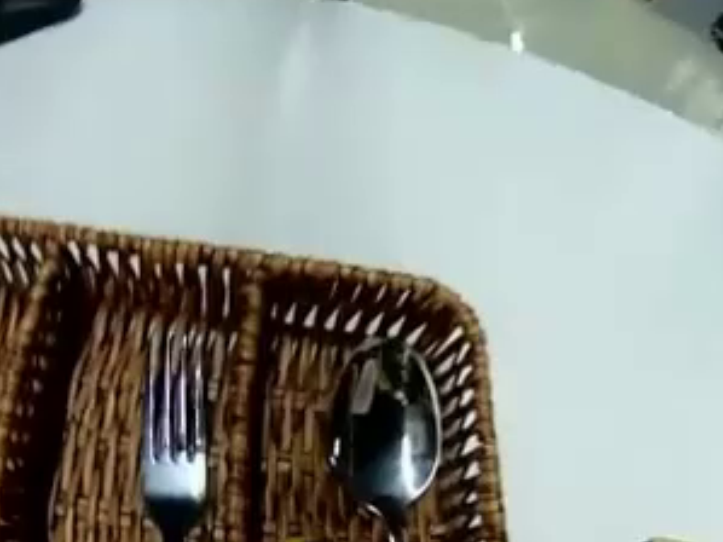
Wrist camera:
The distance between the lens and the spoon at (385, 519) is 0.17 m.
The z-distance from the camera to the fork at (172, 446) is 0.18 m.
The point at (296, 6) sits 0.42 m from the camera.
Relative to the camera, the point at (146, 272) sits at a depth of 0.20 m.
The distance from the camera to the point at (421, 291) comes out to 0.20 m.
